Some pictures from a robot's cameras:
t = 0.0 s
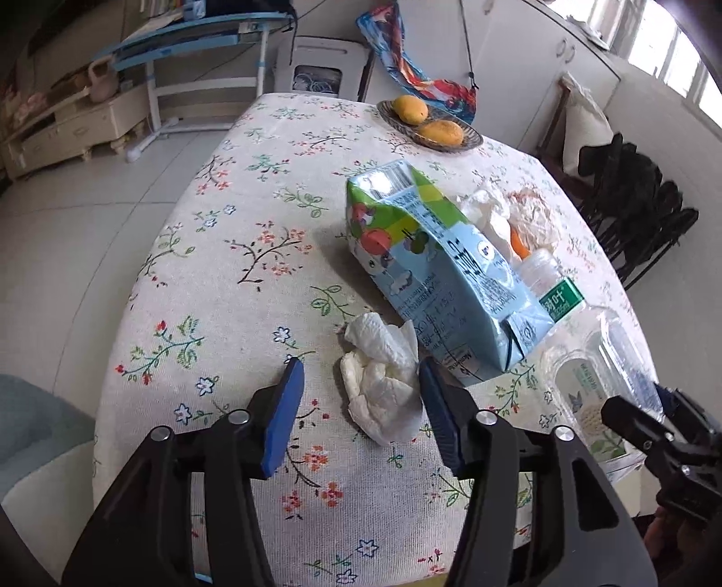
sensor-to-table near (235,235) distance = 16.1 centimeters
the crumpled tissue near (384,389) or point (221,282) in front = the crumpled tissue near (384,389)
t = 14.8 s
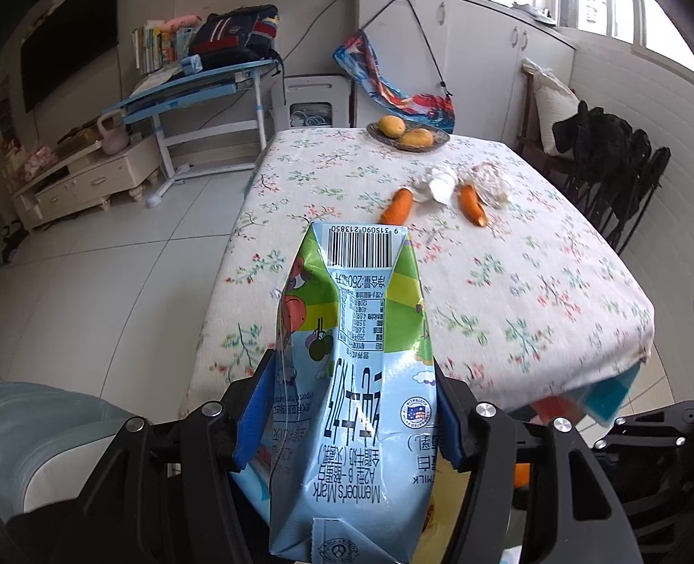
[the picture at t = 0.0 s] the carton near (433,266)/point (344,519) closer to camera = point (344,519)
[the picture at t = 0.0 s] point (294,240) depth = 17.0 centimeters
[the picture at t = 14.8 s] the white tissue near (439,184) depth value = 27.7 centimeters
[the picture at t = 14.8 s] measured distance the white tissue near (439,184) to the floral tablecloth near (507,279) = 12.5 centimeters
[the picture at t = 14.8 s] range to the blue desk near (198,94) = 77.6 centimeters
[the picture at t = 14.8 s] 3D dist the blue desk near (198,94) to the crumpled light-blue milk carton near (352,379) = 116.7 centimeters
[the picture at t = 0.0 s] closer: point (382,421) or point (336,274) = point (382,421)
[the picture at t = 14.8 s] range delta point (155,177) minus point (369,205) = 95.2 centimeters
